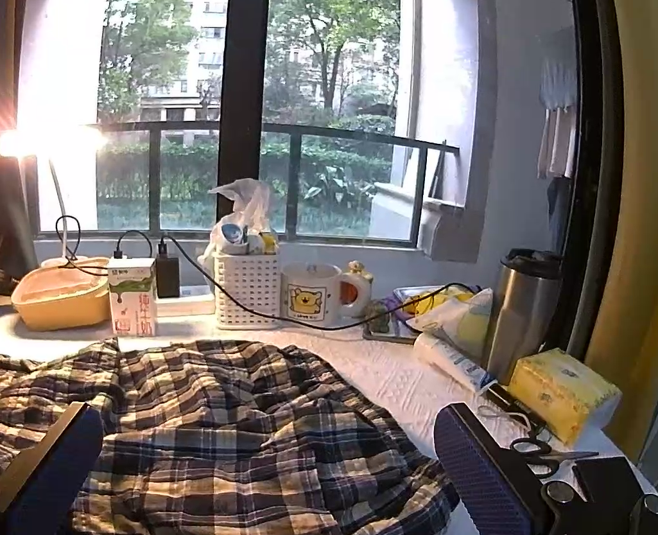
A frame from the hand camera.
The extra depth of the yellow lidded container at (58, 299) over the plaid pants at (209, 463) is 20 centimetres.
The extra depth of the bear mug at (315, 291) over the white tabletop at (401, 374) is 10 centimetres.
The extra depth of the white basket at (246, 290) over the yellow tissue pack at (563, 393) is 21 centimetres.
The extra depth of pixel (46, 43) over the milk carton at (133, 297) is 104 centimetres.
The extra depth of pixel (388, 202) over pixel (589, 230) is 162 centimetres.
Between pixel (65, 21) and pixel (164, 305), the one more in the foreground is pixel (164, 305).
